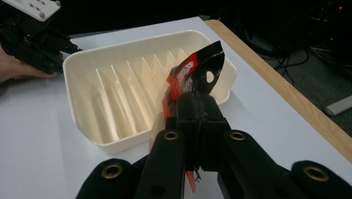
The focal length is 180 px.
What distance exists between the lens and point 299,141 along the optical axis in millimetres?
319

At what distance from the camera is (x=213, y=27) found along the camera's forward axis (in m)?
0.55

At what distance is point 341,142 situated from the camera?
349 mm

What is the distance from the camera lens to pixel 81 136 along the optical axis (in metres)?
0.28

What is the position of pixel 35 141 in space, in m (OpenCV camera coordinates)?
(-0.214, 0.064, 0.273)

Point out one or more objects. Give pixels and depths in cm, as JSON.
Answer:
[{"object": "tray", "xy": [124, 90], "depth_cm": 34.1}]

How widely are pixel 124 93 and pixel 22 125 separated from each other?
167 mm

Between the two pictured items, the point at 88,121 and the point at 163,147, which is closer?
the point at 163,147

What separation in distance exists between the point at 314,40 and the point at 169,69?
1820 mm

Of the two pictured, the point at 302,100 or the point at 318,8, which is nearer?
the point at 302,100

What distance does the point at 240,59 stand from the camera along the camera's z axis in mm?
445

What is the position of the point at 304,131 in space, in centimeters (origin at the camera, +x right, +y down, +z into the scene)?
(24.1, 6.0, 33.4)

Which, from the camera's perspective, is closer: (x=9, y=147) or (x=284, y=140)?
(x=9, y=147)

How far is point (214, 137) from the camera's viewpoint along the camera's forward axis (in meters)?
0.08

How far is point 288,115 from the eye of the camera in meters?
0.35

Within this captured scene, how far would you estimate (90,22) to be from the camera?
1.17 meters

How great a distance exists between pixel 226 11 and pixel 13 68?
1466 millimetres

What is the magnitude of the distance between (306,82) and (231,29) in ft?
2.36
